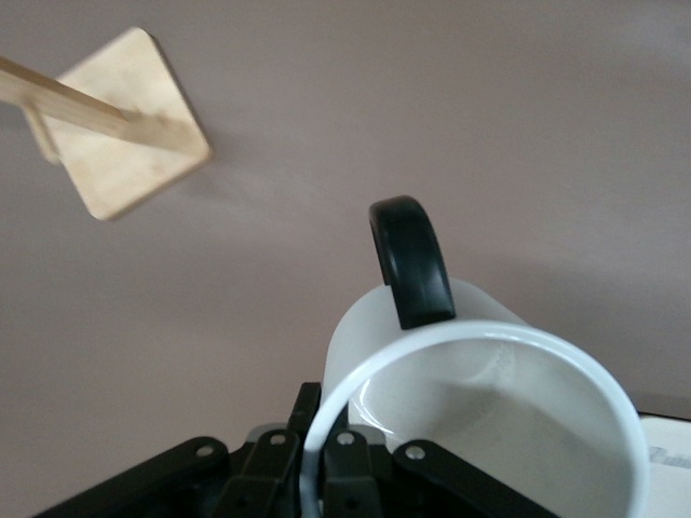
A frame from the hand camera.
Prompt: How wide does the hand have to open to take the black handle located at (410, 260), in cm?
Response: 1.7 cm

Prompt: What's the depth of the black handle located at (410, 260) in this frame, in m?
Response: 0.114 m

